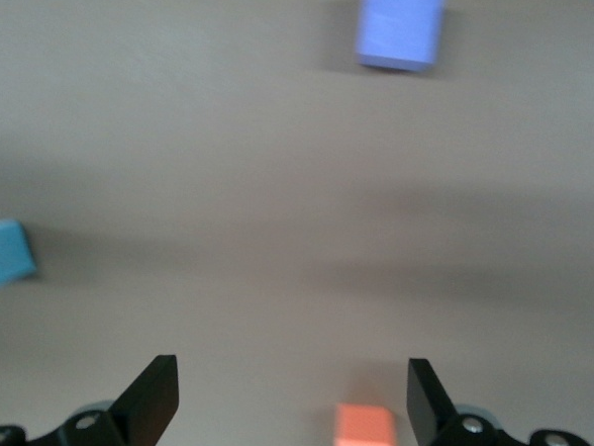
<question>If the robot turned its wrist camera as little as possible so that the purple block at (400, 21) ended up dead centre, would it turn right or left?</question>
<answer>right</answer>
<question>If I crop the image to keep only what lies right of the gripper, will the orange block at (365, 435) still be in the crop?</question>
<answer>yes</answer>
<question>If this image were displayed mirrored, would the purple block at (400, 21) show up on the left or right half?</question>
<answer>left</answer>
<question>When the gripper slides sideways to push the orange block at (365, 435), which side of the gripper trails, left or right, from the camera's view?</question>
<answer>left</answer>
